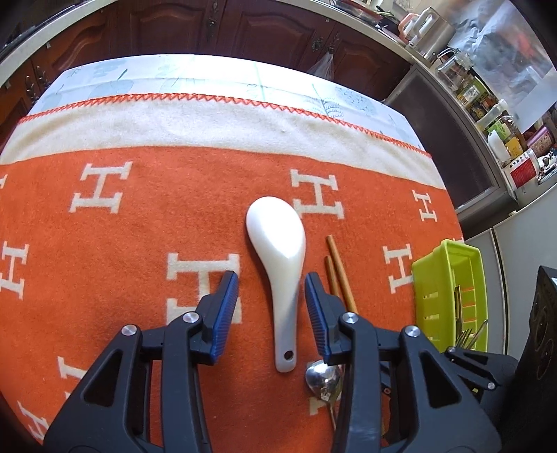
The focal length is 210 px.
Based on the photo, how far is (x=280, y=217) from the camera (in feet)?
0.461

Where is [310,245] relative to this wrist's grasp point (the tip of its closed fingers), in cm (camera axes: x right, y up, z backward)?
(2.8, 1.5, -2.4)

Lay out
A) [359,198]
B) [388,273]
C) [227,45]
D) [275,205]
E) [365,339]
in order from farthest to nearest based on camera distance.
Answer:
[227,45]
[359,198]
[388,273]
[275,205]
[365,339]

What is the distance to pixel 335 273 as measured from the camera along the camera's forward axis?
14.9 cm

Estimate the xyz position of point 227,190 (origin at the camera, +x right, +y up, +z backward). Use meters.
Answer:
(-0.033, 0.021, -0.152)

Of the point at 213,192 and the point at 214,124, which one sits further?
the point at 214,124

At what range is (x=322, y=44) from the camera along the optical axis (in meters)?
0.558

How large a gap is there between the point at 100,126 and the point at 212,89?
0.127 metres

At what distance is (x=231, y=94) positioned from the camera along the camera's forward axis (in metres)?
0.203

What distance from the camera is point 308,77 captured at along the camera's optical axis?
283 millimetres

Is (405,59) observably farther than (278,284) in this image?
Yes

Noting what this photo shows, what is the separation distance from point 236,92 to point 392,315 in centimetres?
27.3

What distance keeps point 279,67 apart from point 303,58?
0.503 m

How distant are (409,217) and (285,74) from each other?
0.841 feet

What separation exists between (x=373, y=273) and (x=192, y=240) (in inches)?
5.64

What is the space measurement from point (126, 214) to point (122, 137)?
0.076 meters

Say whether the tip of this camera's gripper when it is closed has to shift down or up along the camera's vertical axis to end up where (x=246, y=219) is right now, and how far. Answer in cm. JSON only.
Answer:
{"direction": "up", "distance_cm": 3.4}

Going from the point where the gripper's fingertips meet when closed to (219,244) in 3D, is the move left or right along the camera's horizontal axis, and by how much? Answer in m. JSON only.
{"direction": "left", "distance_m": 0.034}

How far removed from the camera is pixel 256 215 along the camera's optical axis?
14.1 centimetres

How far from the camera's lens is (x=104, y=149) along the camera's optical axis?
0.431 ft

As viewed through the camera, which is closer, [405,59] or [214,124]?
[214,124]

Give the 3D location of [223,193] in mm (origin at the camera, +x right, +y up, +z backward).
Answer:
(-35, 18, -150)

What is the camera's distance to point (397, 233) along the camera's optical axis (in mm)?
191

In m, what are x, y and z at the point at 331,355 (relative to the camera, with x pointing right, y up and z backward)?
(0.021, -0.050, -0.064)

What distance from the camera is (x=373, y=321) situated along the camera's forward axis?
0.144m

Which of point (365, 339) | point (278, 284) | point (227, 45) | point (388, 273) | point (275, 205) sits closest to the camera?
point (365, 339)

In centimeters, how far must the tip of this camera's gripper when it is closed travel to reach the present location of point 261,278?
0.8
